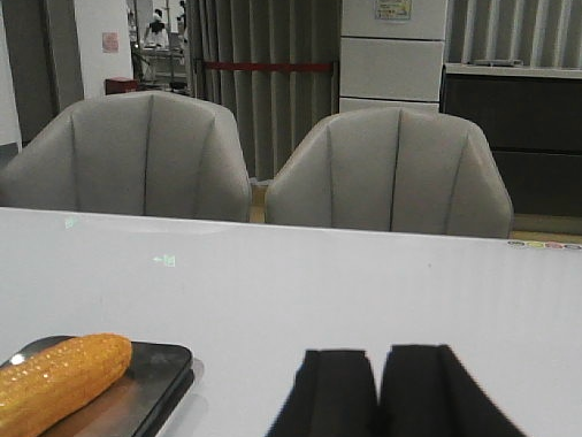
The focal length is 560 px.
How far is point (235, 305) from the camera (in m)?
0.622
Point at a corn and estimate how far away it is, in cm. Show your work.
Location: (50, 386)
Edges: (36, 355), (73, 412)
Size in pixels = √((73 − 36)² + (412 − 355)²) = 68 px
Physical size ≈ 4.4 cm
Distance from the camera = focal length × physical size ÷ size in pixels = 560 × 4.4 ÷ 68 = 36.2 cm
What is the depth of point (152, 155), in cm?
119.4
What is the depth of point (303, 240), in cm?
83.2
